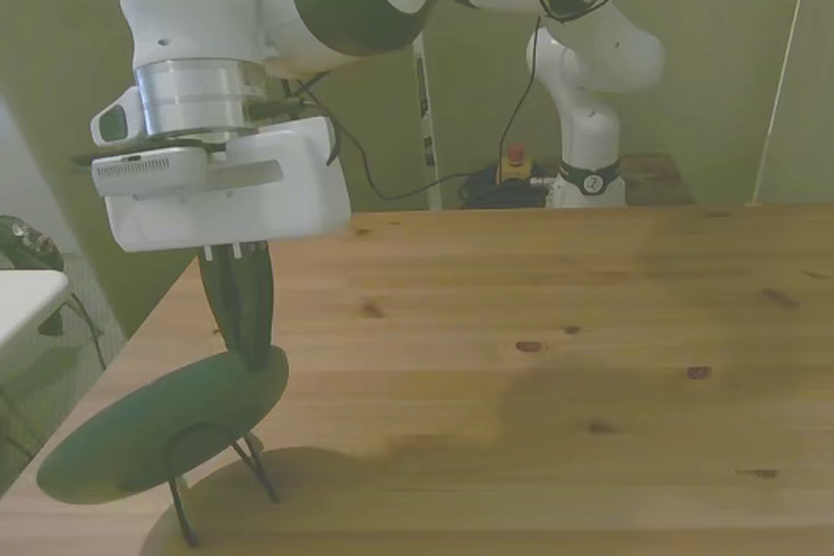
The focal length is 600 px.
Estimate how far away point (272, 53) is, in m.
0.465
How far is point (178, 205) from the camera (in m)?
0.442
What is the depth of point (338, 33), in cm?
42.3
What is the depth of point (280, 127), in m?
0.403
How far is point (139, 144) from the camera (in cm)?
43.2
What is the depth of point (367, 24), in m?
0.417
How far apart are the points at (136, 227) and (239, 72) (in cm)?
14.9
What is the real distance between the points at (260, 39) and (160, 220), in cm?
15.5
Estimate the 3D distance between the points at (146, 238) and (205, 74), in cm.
14.2
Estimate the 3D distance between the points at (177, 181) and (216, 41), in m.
0.108
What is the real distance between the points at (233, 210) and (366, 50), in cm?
14.9
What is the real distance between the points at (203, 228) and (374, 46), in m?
0.180
